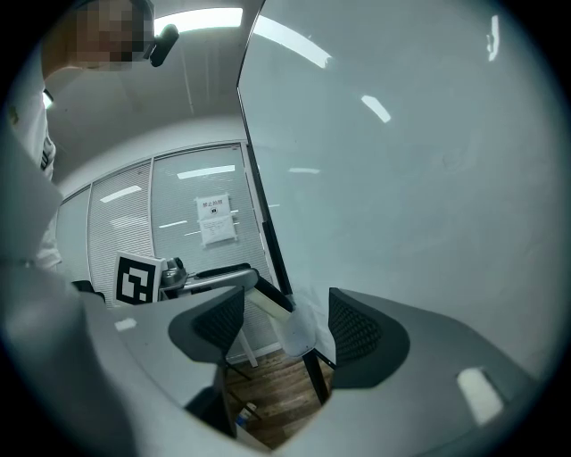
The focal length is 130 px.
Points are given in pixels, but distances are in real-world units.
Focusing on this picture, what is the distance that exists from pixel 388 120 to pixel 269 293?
23.6 cm

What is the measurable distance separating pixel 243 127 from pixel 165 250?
5.420 ft

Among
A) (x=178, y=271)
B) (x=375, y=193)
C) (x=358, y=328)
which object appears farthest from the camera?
(x=178, y=271)

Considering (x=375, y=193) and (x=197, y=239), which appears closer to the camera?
(x=375, y=193)

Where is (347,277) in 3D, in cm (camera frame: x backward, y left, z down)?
(-13.4, -6.7, 5.5)

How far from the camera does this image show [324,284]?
0.569ft

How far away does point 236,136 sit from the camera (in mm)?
1402

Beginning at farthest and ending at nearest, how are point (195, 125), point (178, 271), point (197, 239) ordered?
point (195, 125)
point (197, 239)
point (178, 271)

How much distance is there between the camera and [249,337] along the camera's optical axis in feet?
3.52

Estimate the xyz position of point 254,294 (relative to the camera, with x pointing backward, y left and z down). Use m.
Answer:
(-0.181, 0.045, 0.098)

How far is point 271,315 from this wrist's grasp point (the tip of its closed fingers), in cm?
12.2

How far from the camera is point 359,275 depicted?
11.9 cm

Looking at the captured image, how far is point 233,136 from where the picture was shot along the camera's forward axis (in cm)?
138.8

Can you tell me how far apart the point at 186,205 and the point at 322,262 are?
1407mm

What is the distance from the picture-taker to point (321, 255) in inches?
6.60

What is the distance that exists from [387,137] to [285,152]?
146mm

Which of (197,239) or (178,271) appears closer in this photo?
(178,271)

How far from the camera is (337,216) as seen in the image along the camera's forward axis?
13.2cm

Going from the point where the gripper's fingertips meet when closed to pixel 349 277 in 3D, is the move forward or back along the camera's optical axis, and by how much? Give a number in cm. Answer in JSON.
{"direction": "forward", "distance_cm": 2.5}

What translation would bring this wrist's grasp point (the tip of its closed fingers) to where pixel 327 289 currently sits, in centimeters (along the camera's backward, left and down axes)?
(-6.1, -6.3, 3.2)

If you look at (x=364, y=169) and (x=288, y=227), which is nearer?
(x=364, y=169)

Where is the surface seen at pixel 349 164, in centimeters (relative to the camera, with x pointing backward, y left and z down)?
(-10.5, -5.5, -5.4)

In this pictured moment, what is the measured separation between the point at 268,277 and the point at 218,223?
0.69m

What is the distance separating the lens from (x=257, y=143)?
0.28 metres

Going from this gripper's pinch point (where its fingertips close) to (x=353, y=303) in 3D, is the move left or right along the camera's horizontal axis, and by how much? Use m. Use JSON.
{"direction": "right", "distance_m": 0.046}

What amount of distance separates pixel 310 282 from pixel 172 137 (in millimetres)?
2044

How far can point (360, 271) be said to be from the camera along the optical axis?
0.384 feet
